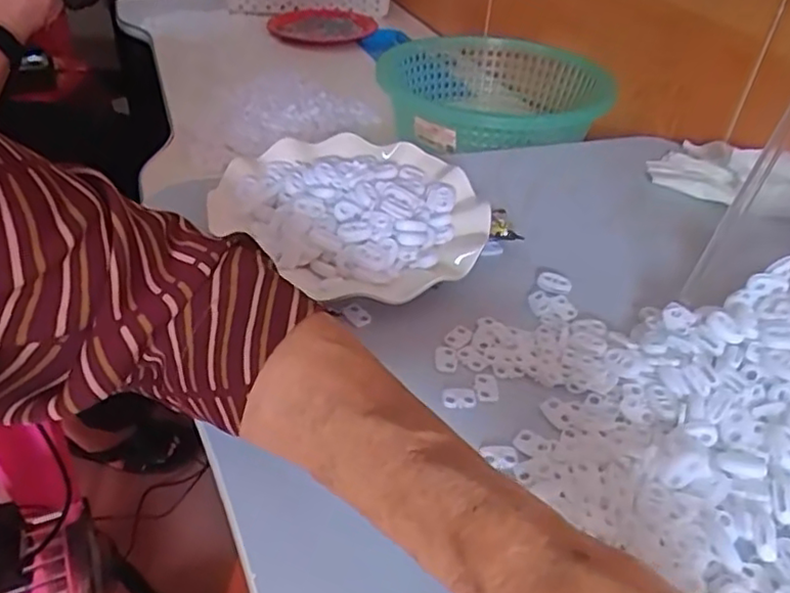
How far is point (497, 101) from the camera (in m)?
0.632
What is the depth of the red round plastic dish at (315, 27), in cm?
102.8
